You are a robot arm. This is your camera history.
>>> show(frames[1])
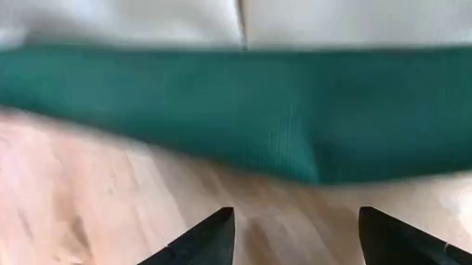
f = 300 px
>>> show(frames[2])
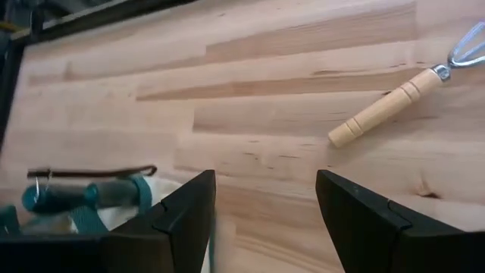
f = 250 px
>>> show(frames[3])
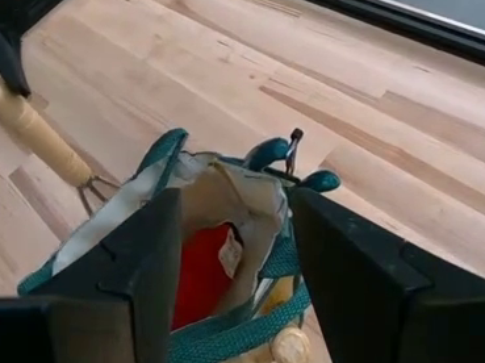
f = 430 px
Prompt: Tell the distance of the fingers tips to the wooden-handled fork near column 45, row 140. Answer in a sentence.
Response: Distance is 158 mm.

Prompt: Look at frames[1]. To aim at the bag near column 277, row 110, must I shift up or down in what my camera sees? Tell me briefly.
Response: Should be up.

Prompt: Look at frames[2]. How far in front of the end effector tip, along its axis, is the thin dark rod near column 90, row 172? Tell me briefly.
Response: 240 mm along the approach axis.

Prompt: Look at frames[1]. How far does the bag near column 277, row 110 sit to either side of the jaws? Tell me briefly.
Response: 9 mm left.

